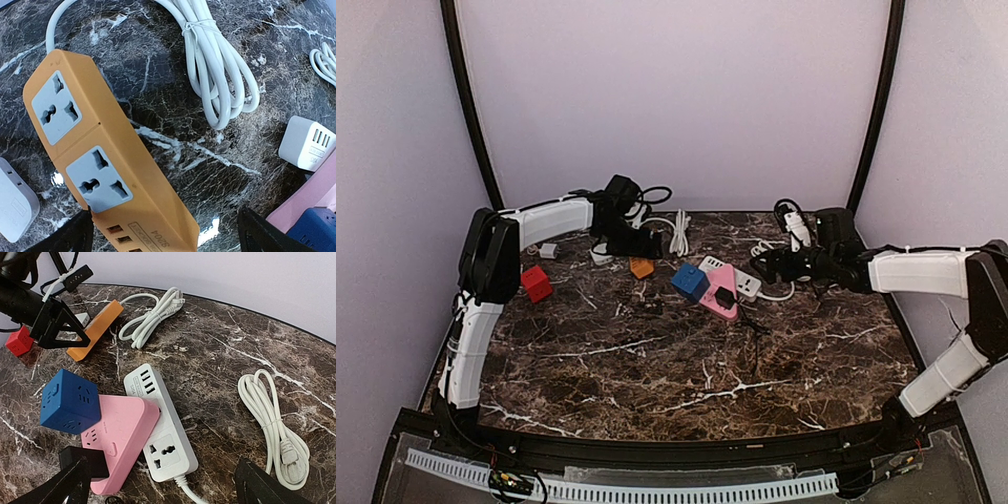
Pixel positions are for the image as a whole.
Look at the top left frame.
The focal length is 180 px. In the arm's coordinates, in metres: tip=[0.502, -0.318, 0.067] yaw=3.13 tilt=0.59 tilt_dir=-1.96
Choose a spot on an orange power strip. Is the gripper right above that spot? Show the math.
Orange power strip: at (100, 158)
Where the gripper would land: (168, 222)
Offset right in the picture ≈ -0.036 m
Offset up in the picture ≈ 0.038 m
Picture right, in the arm's axes = (cos(yaw), sin(yaw)) = (cos(3.13), sin(3.13)) = (-1.000, 0.012)
Picture up, in the arm's axes = (-sin(yaw), cos(yaw)) = (-0.012, -1.000)
Move = offset right * picture right + offset up * picture up = -0.036 * (-1.000, 0.012) + 0.038 * (-0.012, -1.000) = (0.036, -0.038) m
Target = tip + move = (0.502, -0.318) + (0.036, -0.038) = (0.538, -0.356) m
Length of the move = sqrt(0.036^2 + (-0.038)^2) = 0.052 m
Lined up (within 0.02 m)? 0.052 >= 0.02, so no
